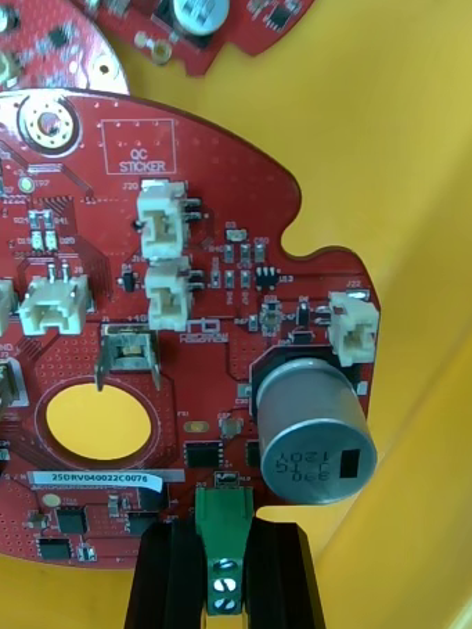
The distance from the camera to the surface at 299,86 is 7 inches.
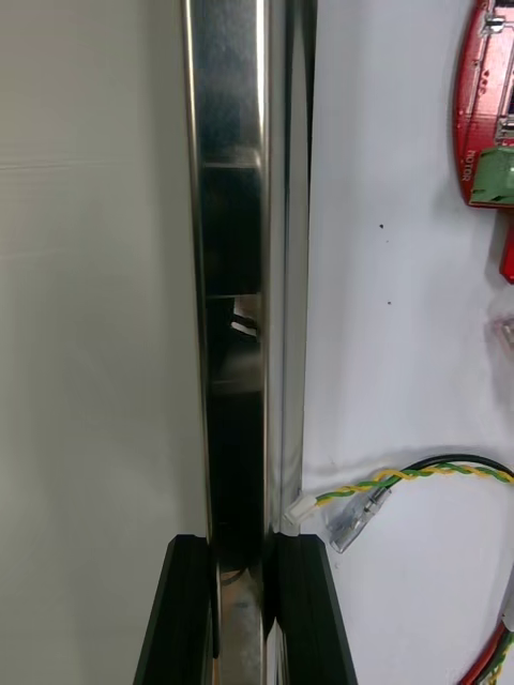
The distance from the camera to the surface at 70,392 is 4 inches.
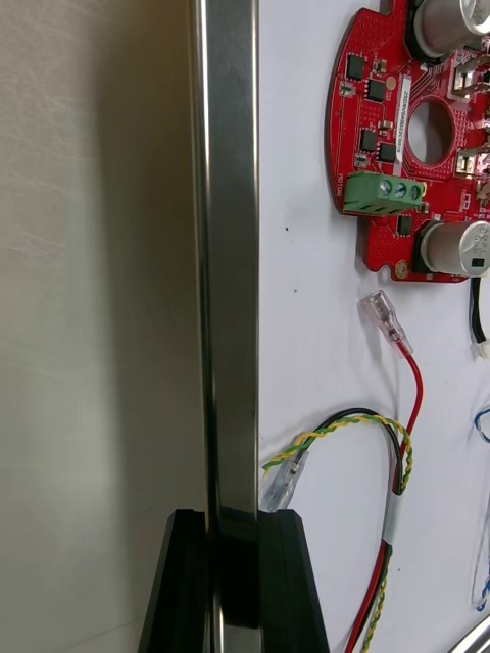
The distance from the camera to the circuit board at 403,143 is 6 inches.
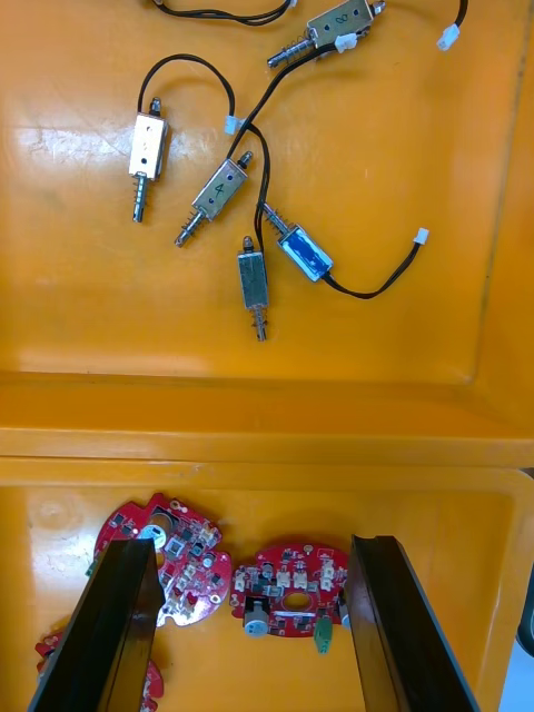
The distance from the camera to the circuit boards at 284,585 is 11 inches.
